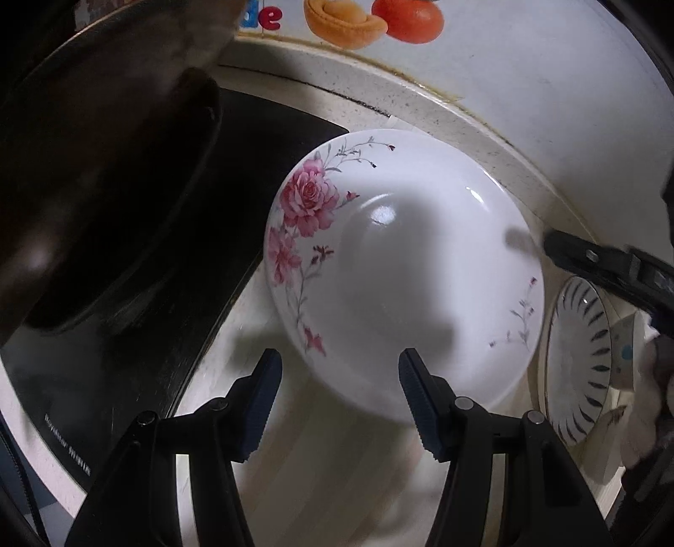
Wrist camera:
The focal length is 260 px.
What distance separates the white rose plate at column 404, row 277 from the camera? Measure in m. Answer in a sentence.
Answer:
I'd say 0.196 metres.
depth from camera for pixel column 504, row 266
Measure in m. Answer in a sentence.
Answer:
It's roughly 0.196 metres from the lens.
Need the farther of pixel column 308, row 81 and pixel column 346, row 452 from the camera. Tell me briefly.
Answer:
Looks like pixel column 308, row 81.
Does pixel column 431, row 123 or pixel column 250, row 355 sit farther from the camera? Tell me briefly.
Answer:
Pixel column 431, row 123.
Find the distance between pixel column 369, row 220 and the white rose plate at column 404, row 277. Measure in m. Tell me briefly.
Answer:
Best guess: 0.053 metres.
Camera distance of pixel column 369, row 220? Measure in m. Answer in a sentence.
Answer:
Pixel column 369, row 220 sits about 0.202 metres away.
